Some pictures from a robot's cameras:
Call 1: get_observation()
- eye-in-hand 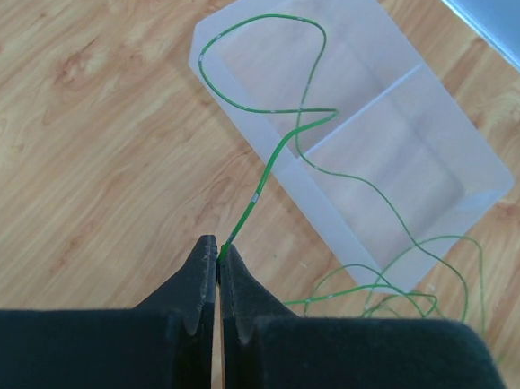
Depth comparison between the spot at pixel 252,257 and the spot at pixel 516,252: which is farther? spot at pixel 516,252
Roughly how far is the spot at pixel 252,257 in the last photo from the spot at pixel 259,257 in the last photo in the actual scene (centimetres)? 0.7
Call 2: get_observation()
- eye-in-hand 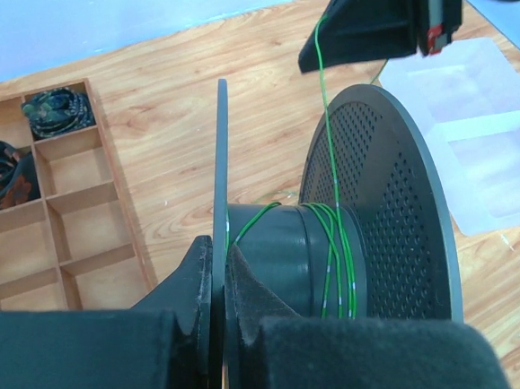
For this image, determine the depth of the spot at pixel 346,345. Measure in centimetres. 3.3
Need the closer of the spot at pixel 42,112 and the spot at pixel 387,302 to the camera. spot at pixel 387,302
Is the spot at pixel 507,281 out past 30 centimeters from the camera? yes
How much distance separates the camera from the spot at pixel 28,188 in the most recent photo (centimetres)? 41.9
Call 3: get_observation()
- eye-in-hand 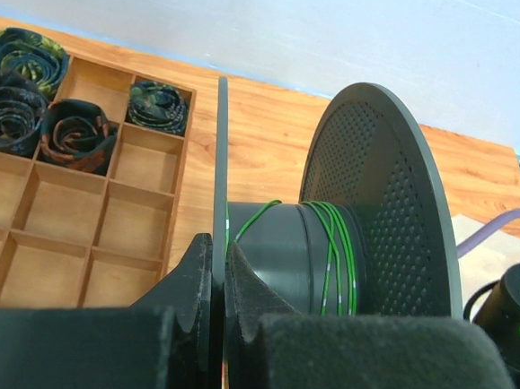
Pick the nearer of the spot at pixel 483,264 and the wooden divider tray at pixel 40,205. wooden divider tray at pixel 40,205
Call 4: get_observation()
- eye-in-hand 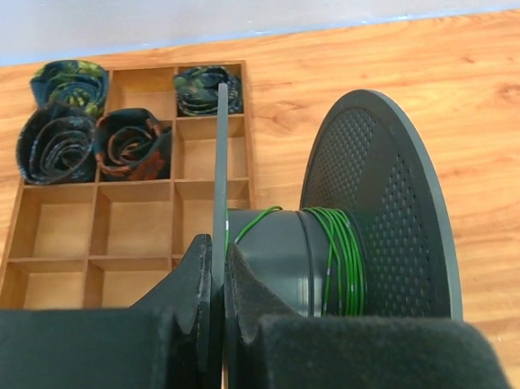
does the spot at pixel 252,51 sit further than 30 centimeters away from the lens yes
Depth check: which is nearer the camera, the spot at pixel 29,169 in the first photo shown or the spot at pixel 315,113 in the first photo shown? spot at pixel 29,169 in the first photo shown
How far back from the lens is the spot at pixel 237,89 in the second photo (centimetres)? 60.5
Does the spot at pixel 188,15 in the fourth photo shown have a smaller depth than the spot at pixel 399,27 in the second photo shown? no
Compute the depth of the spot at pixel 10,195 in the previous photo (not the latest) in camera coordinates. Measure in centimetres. 43.0
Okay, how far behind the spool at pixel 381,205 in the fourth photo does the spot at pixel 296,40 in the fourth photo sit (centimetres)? 42.2
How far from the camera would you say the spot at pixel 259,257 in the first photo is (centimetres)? 36.4
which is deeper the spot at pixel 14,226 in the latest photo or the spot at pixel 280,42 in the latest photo spot at pixel 280,42 in the latest photo
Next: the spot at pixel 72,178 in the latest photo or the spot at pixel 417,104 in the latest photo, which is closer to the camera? spot at pixel 72,178 in the latest photo
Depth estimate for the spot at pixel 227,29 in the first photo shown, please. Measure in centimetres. 37.2
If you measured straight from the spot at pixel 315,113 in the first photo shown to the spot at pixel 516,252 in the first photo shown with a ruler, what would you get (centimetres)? 27.1
